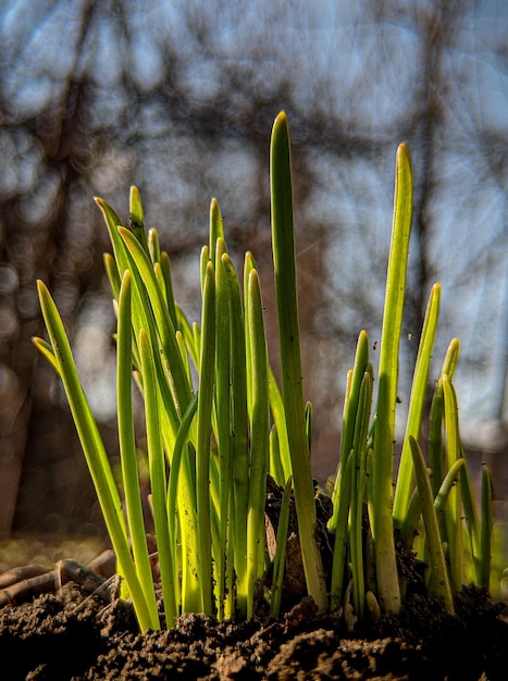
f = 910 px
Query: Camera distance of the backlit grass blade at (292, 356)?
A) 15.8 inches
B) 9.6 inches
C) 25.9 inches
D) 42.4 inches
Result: B
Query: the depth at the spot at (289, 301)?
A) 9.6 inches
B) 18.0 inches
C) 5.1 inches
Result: A
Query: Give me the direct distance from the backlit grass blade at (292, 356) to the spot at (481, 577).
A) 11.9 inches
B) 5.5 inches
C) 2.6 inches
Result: B
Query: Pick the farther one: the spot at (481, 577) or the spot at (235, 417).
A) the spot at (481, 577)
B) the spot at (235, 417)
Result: A
